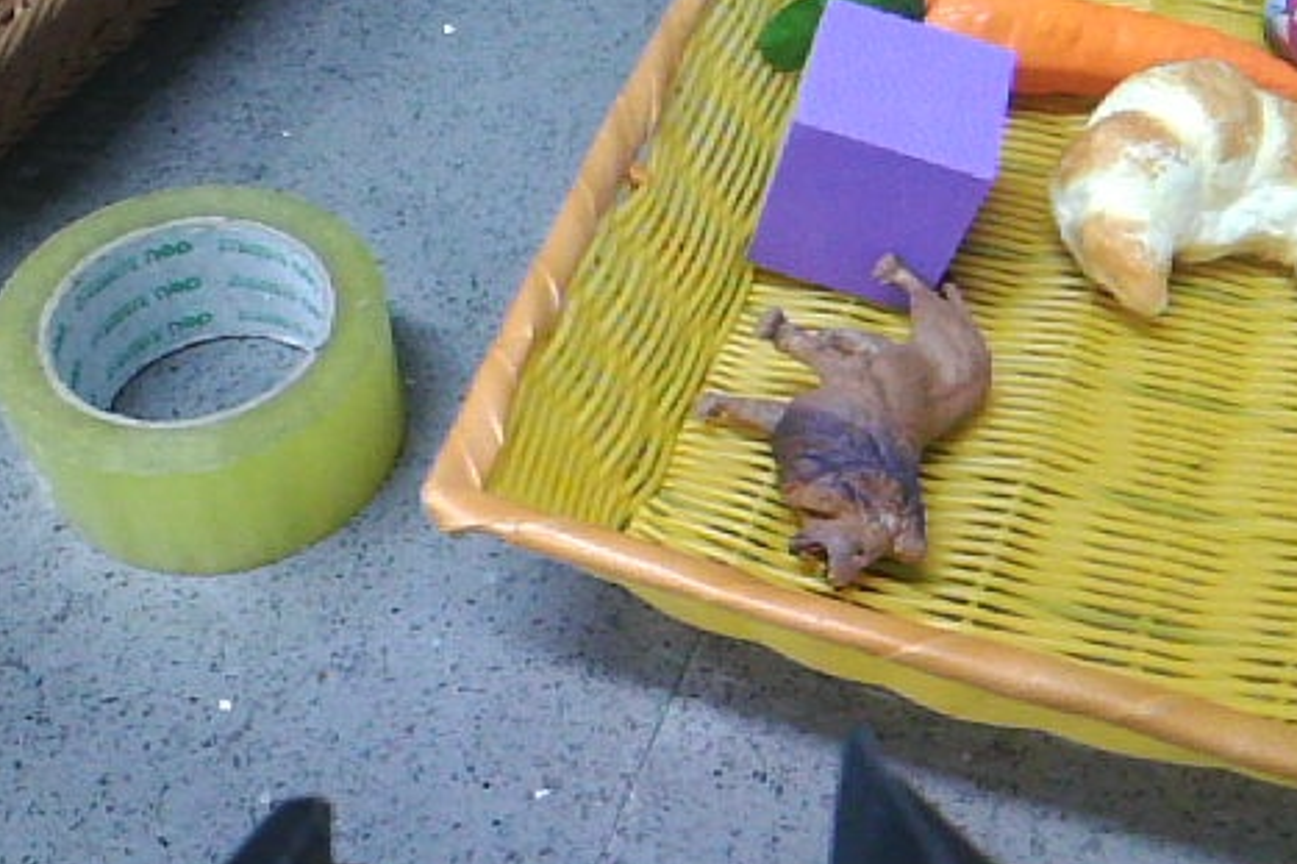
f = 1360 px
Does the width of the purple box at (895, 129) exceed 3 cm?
yes
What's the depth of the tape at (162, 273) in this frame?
~41.6 cm
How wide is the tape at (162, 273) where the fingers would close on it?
~10.4 cm
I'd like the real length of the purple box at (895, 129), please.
~8.2 cm
